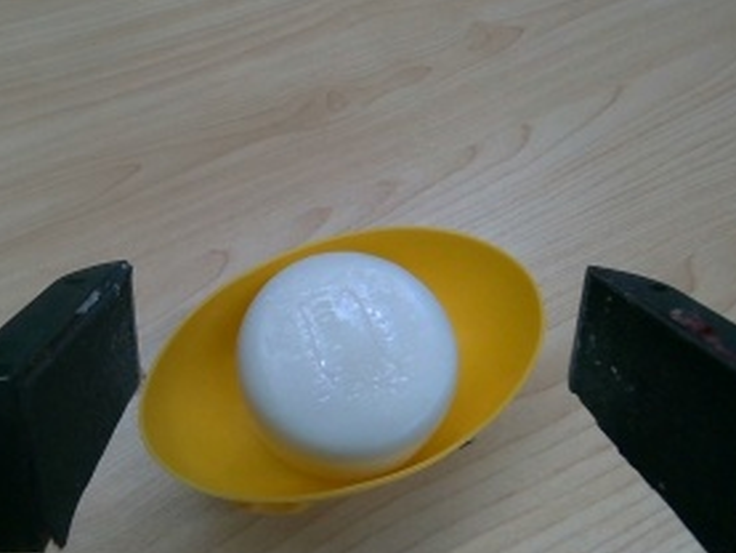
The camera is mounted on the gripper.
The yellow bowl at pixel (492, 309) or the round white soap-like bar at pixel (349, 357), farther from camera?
the yellow bowl
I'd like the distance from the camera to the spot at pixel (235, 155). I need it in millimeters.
270 mm
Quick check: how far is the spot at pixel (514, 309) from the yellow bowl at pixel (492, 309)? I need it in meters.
0.007 m
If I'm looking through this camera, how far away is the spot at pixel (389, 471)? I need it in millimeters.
163 mm
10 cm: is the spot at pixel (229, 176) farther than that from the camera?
yes
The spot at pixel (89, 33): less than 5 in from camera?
no
